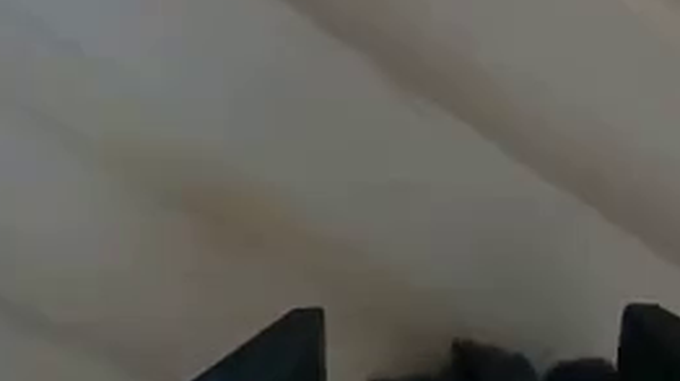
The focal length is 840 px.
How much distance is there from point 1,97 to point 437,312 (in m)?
0.069

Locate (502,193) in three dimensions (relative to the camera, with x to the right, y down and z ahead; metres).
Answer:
(0.024, 0.000, 0.124)

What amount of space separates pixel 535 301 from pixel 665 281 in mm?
20

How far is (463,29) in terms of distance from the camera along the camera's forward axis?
4.81 inches

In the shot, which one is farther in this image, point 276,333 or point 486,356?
point 486,356

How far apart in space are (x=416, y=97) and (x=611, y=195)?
0.033 metres

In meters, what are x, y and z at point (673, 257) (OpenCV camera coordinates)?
(0.051, 0.010, 0.126)

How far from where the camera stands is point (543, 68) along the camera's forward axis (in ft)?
0.404

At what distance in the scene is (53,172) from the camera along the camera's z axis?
12.1cm

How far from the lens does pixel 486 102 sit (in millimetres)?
123

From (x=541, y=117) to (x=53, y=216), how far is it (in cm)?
7.1

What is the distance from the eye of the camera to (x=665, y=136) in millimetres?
124

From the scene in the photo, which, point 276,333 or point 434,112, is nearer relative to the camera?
point 276,333

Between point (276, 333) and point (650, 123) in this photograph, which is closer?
point (276, 333)

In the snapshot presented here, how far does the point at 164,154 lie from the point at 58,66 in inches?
0.75

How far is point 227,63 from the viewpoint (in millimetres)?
121

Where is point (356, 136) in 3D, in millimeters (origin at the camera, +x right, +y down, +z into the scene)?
(3, -8, 123)

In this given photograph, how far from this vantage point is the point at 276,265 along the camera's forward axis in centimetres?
12.3

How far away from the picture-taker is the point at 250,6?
0.396 ft

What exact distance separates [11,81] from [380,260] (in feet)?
0.188

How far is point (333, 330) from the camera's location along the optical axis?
12.4 centimetres
